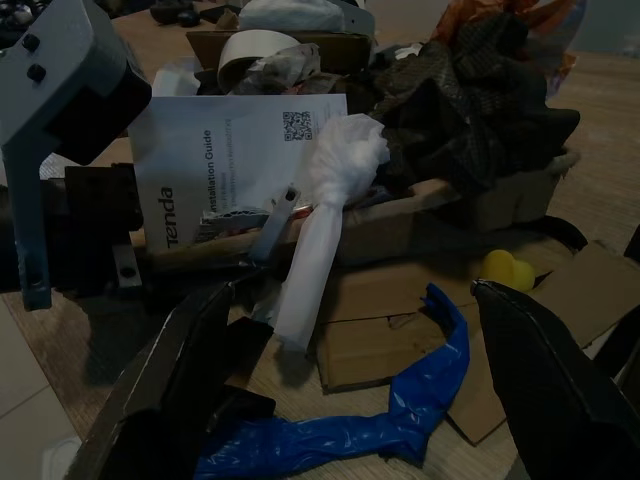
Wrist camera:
Q1. What's the distance from my viewpoint to the white twisted wrap at (330,221)?
A1. Roughly 8.4 inches

Q2. Range to the blue strip at (379,421)?
A2. Roughly 7.0 inches

Q3. How far from the white booklet at (221,169) is the surface at (619,104)?
A3. Roughly 19.3 inches

